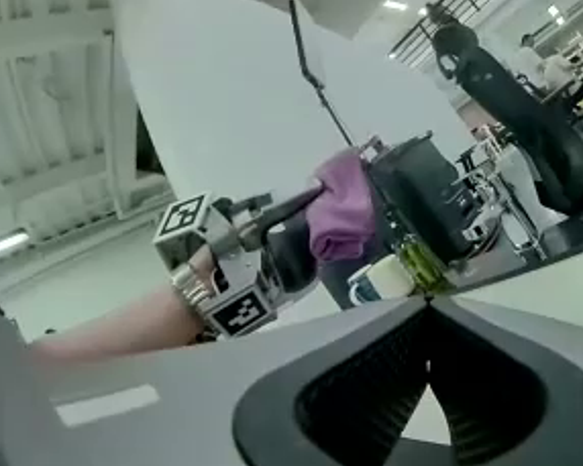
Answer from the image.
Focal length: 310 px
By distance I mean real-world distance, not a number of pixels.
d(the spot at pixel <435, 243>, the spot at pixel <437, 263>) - 152.8 centimeters
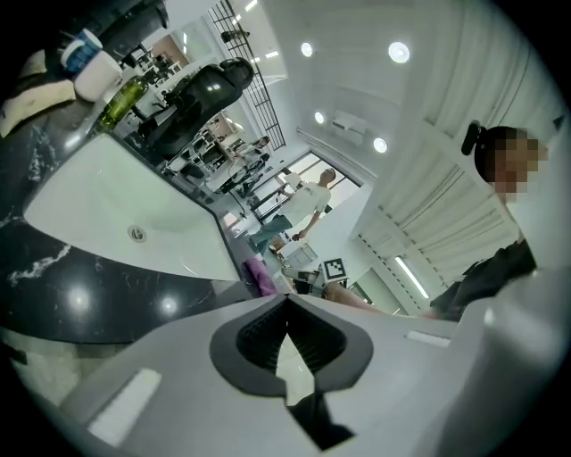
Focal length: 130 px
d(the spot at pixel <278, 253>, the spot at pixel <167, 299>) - 438.7 centimeters
